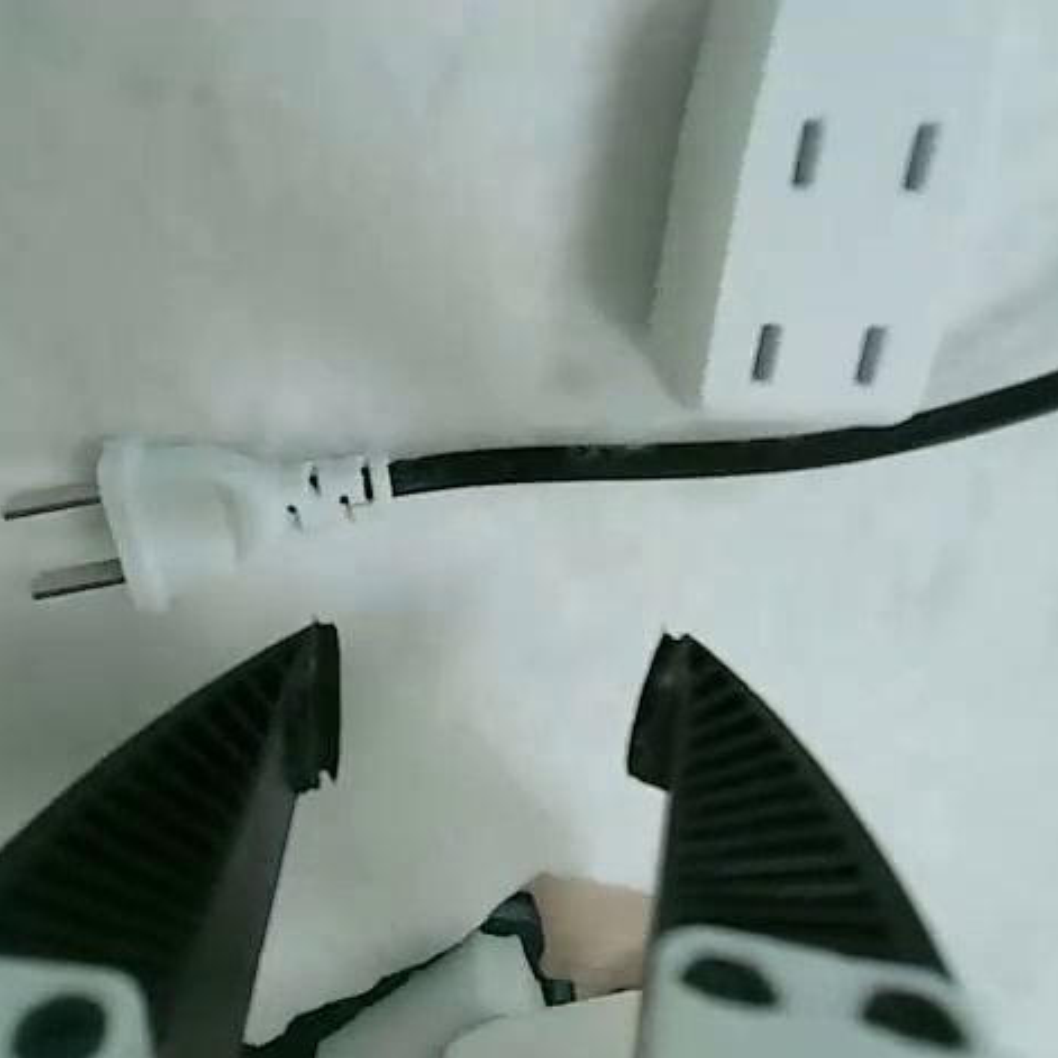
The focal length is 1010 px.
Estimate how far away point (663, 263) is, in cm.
13.2
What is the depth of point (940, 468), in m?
0.148
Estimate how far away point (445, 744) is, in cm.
17.1
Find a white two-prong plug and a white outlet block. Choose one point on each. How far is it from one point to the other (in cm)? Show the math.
White two-prong plug: pixel (194, 511), depth: about 14.9 cm
White outlet block: pixel (827, 162), depth: about 11.5 cm
Offset across the image: about 8.8 cm
Depth offset = 14.9 - 11.5 = 3.4 cm
Straight-line distance = sqrt(offset across the image^2 + depth offset^2) = sqrt(8.8^2 + 3.4^2) = 9.4 cm
